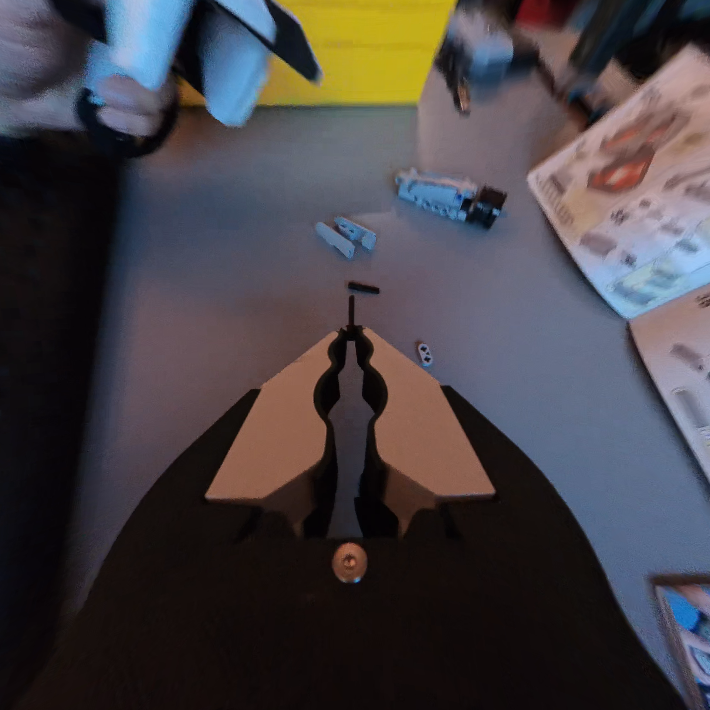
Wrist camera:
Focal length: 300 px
The range from the camera to pixel 648,131 is 23.8 cm.
Between pixel 465,434 and pixel 662,578, the one more in the foreground is pixel 465,434.
Checking pixel 65,541 against pixel 368,310, the farther from the camera turns out to be pixel 368,310.
From the lens, pixel 614,183 is about 24.4 cm away.
From the look of it, pixel 23,408 is 14.2 cm from the camera.
A straight line from pixel 662,578 to pixel 65,541 would be 30.5 cm long.
